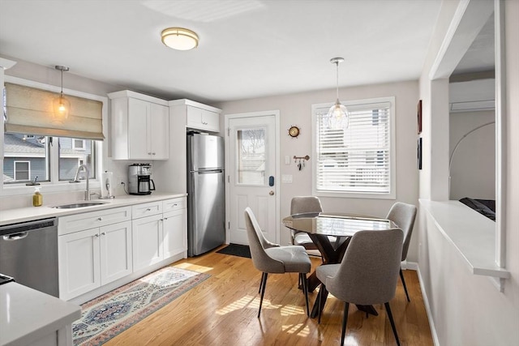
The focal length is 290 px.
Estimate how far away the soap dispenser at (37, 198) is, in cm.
295.3
